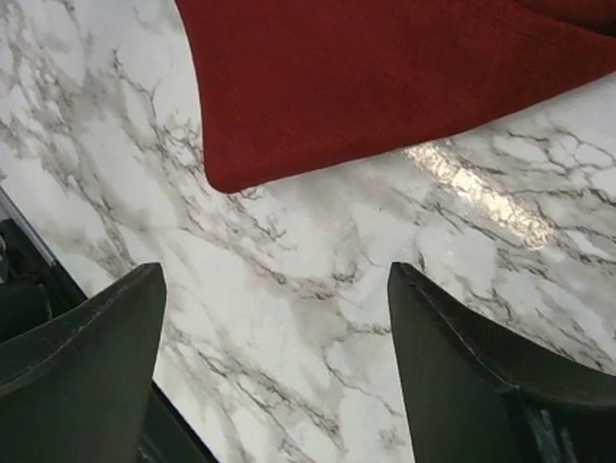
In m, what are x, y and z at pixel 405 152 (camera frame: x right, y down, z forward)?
(0.048, -0.039, 0.281)

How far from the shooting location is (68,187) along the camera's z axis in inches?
19.42

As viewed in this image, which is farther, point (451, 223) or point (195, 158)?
point (195, 158)

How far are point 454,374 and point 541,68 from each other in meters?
0.182

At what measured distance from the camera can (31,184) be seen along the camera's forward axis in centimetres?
53.6

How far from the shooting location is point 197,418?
441 millimetres

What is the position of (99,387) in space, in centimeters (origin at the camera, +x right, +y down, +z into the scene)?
(-3.7, 2.7, 10.0)

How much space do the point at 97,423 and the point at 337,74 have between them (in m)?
0.228

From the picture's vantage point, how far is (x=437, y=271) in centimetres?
28.4

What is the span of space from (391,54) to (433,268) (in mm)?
107

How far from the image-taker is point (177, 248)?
41.3 centimetres

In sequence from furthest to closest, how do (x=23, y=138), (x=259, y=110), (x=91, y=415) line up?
(x=23, y=138) → (x=259, y=110) → (x=91, y=415)

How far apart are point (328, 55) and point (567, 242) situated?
14.6 centimetres

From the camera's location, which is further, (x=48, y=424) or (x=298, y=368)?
(x=298, y=368)

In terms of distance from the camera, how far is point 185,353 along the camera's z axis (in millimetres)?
433

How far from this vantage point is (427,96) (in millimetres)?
265

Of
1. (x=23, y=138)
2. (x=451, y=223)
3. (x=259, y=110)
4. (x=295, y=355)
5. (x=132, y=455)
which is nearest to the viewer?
(x=132, y=455)

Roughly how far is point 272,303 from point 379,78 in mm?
158

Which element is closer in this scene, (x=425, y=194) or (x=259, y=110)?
(x=425, y=194)

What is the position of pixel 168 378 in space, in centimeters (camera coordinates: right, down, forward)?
(-11.1, 11.6, 45.5)

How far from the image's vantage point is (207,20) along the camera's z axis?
329mm

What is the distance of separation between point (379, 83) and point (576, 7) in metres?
0.093

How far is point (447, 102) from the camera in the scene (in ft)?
0.849
